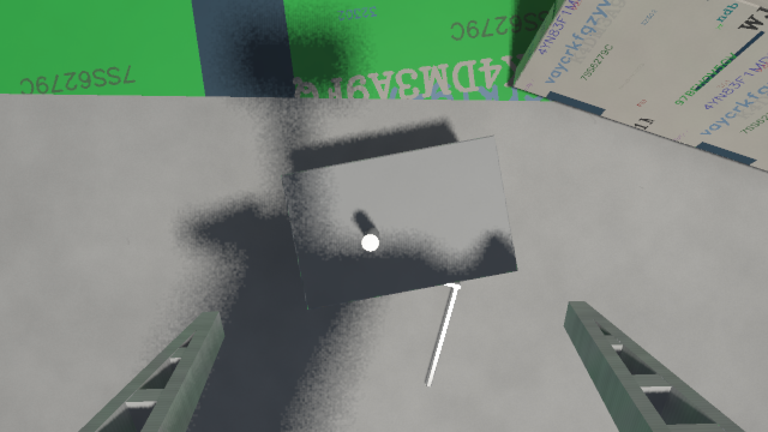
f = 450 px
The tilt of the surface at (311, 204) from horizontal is 0 deg.
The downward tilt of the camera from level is 87 deg.
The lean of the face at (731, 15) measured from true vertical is 30 deg.
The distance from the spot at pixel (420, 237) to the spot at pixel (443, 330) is 9 centimeters.
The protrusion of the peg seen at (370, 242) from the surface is 3 centimeters.
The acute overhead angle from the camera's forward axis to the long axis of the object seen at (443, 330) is 17 deg.
